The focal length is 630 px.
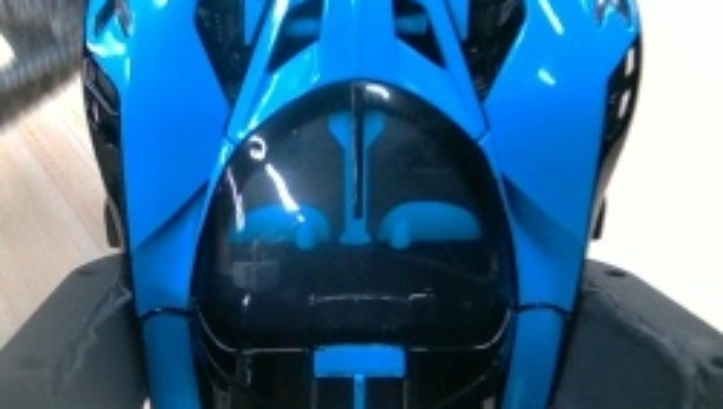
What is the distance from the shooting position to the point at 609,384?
0.255ft

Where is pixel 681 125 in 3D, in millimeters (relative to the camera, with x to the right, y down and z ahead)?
(103, -25, 219)

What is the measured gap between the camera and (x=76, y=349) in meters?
0.06

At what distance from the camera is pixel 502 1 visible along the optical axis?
6.9cm

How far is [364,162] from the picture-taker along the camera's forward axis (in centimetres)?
6.9

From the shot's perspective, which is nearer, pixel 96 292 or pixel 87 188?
pixel 96 292

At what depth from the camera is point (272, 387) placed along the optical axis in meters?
0.07

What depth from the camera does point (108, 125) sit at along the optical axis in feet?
0.22

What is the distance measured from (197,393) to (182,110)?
34mm

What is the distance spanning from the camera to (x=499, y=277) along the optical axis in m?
0.07

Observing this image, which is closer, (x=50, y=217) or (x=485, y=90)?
(x=485, y=90)

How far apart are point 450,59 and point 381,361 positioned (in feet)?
0.11

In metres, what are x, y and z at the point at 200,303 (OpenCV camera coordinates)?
(-0.019, 0.012, 0.071)

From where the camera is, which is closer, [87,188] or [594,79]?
[594,79]

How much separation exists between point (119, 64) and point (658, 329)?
0.07 meters

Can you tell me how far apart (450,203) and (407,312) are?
0.01 m

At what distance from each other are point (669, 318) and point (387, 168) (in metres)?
0.04

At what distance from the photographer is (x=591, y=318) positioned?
8.1 cm

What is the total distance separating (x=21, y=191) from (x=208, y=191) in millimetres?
194

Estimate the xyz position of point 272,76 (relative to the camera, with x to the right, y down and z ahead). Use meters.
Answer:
(-0.010, -0.014, 0.067)

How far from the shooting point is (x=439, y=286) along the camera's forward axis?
2.86 inches
